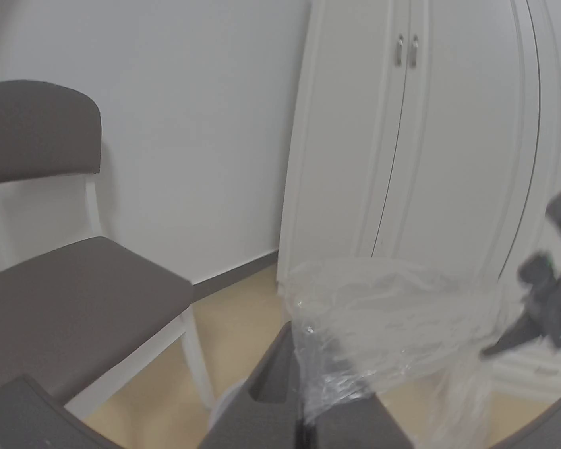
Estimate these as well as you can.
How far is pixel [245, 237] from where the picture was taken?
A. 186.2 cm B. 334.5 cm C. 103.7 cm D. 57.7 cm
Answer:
C
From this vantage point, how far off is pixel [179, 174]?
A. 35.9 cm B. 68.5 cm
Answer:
B
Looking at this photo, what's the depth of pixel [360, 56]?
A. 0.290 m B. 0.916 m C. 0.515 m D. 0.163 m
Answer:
C
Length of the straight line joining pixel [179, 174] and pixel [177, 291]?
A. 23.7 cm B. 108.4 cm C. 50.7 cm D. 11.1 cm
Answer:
C
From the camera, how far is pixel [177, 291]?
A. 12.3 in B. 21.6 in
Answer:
A
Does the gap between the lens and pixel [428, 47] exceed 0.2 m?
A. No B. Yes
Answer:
B
